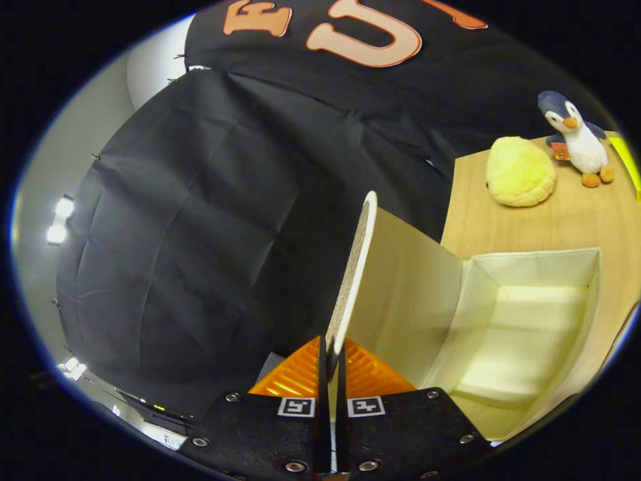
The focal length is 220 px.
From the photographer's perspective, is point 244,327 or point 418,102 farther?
point 244,327

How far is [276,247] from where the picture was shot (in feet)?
2.596

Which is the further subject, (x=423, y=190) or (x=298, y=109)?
(x=423, y=190)

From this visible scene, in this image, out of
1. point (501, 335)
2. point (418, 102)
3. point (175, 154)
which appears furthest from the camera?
point (175, 154)

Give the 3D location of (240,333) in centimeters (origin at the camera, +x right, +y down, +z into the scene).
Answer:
(-32.1, 41.4, 75.6)

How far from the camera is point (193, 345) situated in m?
0.692

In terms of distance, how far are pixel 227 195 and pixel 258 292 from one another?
426 mm

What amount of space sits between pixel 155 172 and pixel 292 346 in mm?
989

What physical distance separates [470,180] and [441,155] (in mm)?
355

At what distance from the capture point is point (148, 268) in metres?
0.642

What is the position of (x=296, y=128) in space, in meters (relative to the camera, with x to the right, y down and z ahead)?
(-0.098, -0.509, 0.762)

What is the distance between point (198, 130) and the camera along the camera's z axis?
67.0 cm

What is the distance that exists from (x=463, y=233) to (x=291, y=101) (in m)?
0.819

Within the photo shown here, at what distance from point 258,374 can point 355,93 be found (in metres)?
1.388

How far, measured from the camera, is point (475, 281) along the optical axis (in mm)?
244

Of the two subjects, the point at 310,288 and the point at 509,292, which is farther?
the point at 310,288

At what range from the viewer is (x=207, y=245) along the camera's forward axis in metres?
0.716

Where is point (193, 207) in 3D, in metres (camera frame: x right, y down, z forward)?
(-0.460, -0.141, 0.696)

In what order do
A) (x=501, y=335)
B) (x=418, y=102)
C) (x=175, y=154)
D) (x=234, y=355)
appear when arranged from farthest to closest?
1. (x=234, y=355)
2. (x=175, y=154)
3. (x=418, y=102)
4. (x=501, y=335)

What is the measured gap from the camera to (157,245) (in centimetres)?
65.6

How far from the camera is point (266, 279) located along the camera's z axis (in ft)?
2.571

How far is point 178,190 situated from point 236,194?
0.235 m

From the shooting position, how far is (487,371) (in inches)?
8.79
